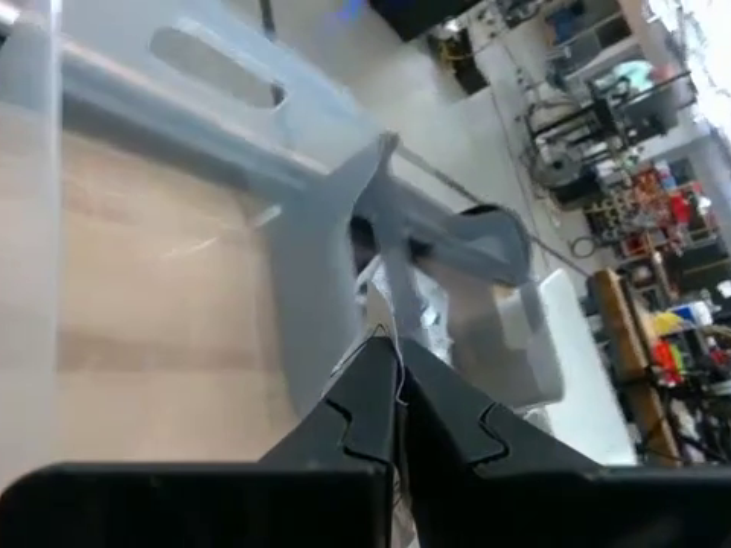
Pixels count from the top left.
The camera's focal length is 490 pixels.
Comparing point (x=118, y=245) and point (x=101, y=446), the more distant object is point (x=118, y=245).
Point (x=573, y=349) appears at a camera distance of 18.4 inches.
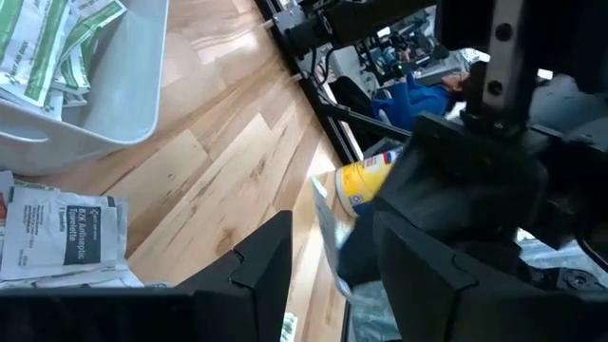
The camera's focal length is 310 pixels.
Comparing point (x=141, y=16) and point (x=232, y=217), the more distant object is point (x=232, y=217).
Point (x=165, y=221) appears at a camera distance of 10.2 inches.
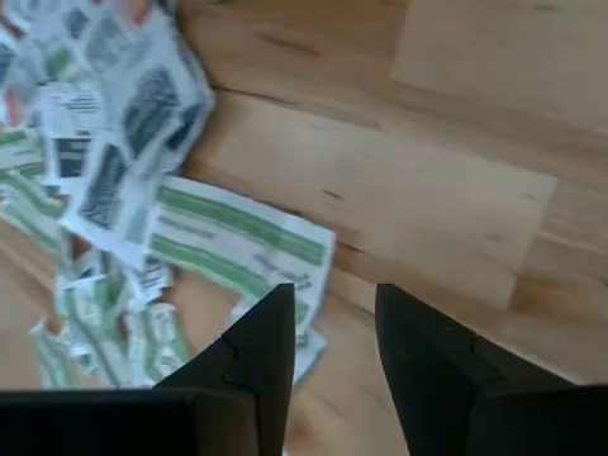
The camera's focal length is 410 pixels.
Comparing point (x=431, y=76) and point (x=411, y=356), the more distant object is point (x=431, y=76).
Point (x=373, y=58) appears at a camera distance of 4.6 inches.
